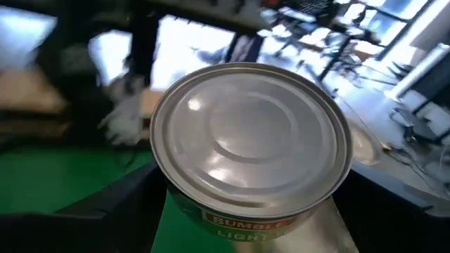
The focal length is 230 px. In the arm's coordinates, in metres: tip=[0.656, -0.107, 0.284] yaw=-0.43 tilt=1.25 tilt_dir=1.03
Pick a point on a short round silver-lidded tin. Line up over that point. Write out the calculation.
Short round silver-lidded tin: pixel (249, 151)
Where the gripper would land: (251, 165)
Error right in the image ~ -0.009 m
Error up in the image ~ -0.011 m (measured in the arm's xy plane; from this camera angle, the point appears above the landing spot)
Image right, in the arm's axes = (cos(yaw), sin(yaw)) = (cos(-0.43), sin(-0.43)) = (0.909, -0.417)
Image up, in the arm's axes = (-sin(yaw), cos(yaw)) = (0.417, 0.909)
Move = error right * image right + error up * image up = -0.009 * (0.909, -0.417) + (-0.011) * (0.417, 0.909) = (-0.013, -0.006) m
Goal = tip + move = (0.656, -0.107) + (-0.013, -0.006) = (0.643, -0.113) m
Length of the move = sqrt((-0.013)**2 + (-0.006)**2) = 0.014 m
Already lined up (within 0.02 m)? 0.014 < 0.02, so yes
